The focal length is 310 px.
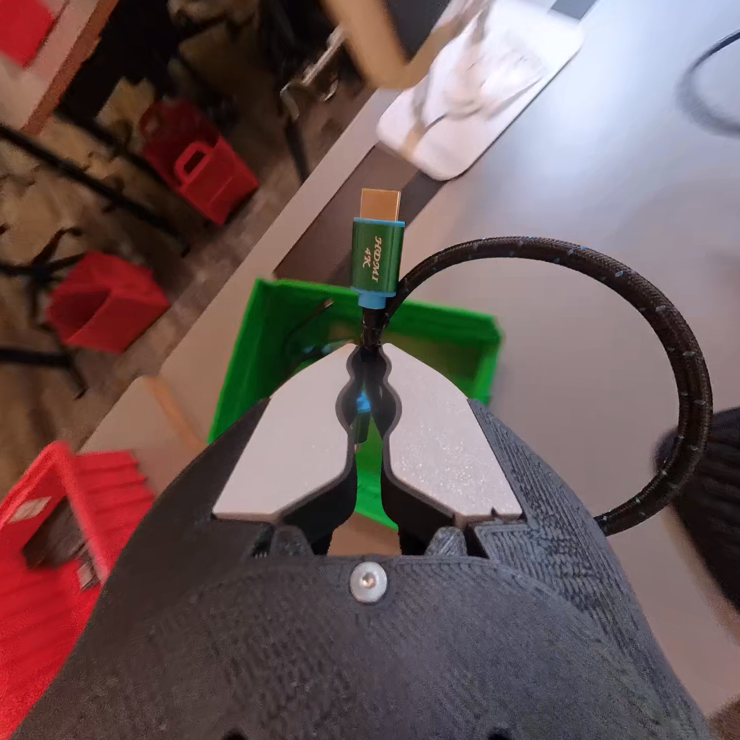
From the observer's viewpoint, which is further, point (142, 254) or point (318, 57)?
point (142, 254)

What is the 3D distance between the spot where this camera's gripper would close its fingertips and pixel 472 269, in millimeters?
306

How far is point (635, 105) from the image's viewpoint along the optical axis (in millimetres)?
352

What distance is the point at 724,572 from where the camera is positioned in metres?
0.28

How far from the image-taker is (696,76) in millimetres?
336

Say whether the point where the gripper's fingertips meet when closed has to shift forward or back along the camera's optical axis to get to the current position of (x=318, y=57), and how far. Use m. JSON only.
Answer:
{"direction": "forward", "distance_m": 1.286}

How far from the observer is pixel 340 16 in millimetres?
231

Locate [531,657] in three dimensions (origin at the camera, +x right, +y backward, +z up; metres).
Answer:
(0.022, -0.042, -0.039)

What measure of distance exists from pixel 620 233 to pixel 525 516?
16.27 inches

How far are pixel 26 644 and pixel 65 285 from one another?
1689 mm

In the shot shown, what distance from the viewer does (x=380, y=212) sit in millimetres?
109

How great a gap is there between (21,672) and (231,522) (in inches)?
27.42

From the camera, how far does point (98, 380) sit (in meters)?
1.77

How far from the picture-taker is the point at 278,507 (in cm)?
6.5

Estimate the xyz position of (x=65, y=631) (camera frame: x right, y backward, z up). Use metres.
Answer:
(-0.482, -0.491, -0.413)

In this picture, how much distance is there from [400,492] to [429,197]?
17.70 inches

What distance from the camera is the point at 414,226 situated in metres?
0.43

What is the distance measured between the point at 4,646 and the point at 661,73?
110.5cm

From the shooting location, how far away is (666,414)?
1.019 ft

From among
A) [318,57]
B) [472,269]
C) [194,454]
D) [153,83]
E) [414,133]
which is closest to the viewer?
[472,269]

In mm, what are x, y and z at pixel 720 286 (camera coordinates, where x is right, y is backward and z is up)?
(348, -308, 83)

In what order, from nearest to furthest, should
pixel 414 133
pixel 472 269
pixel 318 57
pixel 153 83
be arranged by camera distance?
pixel 472 269 → pixel 414 133 → pixel 318 57 → pixel 153 83

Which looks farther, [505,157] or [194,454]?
[194,454]

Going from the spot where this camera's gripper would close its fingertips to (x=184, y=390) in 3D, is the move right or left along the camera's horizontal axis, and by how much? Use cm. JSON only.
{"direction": "left", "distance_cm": 32.0}

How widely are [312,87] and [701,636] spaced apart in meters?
2.05

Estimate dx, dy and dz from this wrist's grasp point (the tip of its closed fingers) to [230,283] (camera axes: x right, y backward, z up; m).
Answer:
(-0.238, -0.386, 0.139)

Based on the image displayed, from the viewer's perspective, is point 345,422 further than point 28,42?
No
